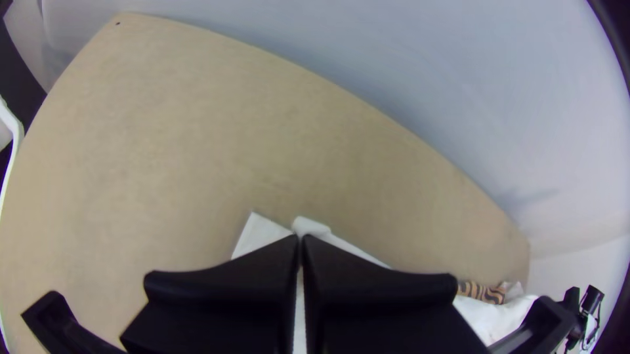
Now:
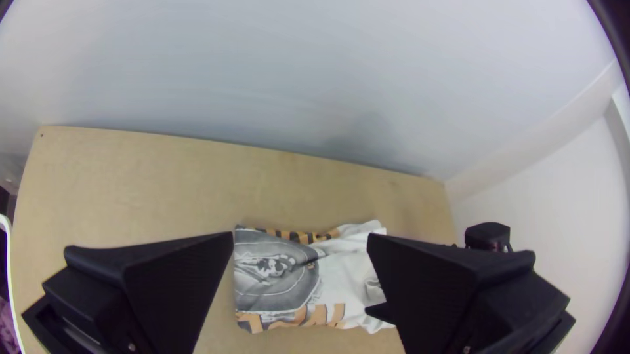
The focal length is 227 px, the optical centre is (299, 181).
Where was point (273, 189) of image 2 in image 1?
[448, 212]
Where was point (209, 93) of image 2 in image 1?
[430, 60]
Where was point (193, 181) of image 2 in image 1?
[373, 170]
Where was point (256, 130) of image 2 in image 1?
[441, 130]
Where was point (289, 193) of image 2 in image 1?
[457, 221]
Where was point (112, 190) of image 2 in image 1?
[233, 137]
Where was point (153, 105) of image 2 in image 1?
[342, 36]
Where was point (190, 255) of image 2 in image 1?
on the gripper
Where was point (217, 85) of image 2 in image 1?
[447, 56]
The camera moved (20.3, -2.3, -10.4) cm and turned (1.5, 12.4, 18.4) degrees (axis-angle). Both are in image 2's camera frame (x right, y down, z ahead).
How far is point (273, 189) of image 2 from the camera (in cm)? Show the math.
Match in image 1: (448, 212)
Lens distortion: too large to triangulate
Depth ~ 41.9 cm
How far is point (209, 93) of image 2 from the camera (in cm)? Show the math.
Match in image 1: (430, 60)
Lens distortion: too large to triangulate
Depth ~ 33.3 cm
